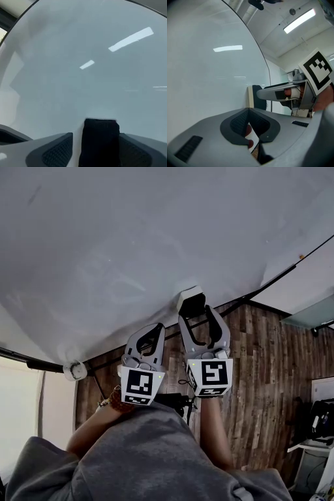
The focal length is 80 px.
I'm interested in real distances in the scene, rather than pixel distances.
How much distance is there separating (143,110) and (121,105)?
54mm

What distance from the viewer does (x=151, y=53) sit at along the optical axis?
0.17m

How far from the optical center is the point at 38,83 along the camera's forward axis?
178 millimetres

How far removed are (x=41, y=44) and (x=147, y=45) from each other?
28.7 centimetres

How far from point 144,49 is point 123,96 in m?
0.14

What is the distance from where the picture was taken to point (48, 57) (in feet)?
0.63

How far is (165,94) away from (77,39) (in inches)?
10.15

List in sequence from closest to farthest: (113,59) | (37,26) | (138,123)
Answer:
(138,123), (113,59), (37,26)

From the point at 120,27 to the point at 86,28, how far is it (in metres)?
0.10

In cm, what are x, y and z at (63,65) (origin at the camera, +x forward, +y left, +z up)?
(18.2, 4.4, 4.0)

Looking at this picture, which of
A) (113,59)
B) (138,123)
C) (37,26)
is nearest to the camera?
(138,123)

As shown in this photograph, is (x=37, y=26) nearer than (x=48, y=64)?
No

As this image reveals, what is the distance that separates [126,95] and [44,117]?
177 mm

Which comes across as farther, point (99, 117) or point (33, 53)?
point (33, 53)

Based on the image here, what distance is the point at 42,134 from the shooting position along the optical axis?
15.1 centimetres

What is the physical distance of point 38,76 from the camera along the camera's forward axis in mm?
182

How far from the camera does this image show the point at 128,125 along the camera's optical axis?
136mm

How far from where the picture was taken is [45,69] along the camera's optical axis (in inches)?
7.23

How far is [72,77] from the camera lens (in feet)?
0.57

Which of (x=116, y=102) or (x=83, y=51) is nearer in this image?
(x=116, y=102)

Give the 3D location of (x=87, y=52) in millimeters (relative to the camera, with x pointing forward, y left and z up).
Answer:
(185, -8, 72)

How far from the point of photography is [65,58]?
0.609ft

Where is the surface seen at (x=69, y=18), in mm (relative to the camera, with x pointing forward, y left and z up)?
(223, 47, 199)
